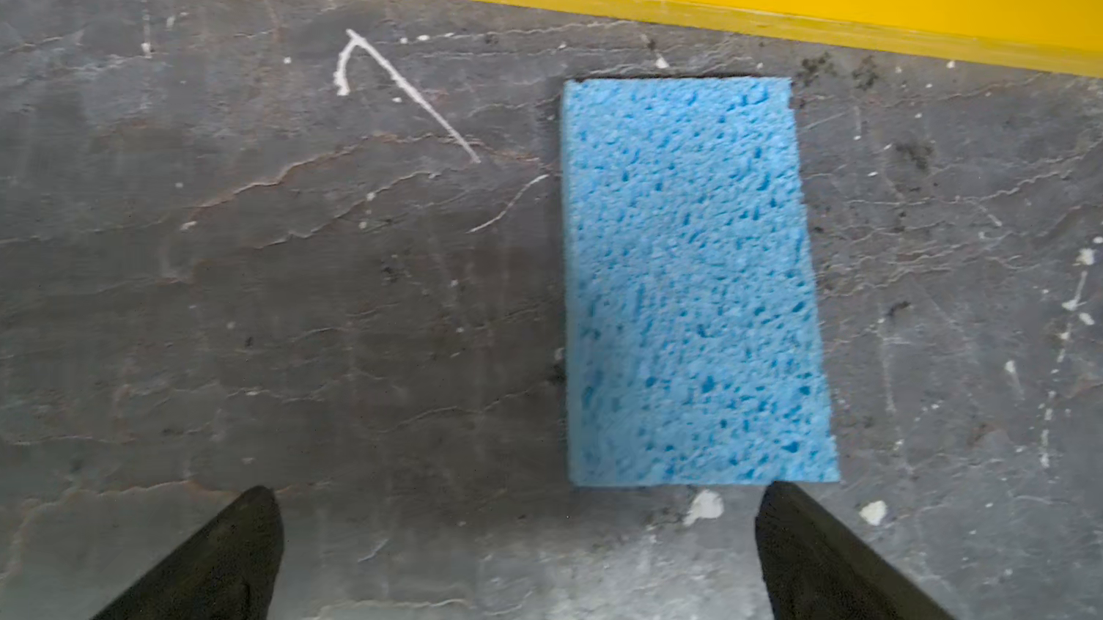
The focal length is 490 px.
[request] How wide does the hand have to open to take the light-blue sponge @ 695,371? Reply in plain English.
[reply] Around 3.0 inches, I'd say.
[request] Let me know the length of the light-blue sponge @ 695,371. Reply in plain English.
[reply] around 4.6 inches
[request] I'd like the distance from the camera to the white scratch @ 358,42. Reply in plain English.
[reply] I'd estimate 7.3 inches.
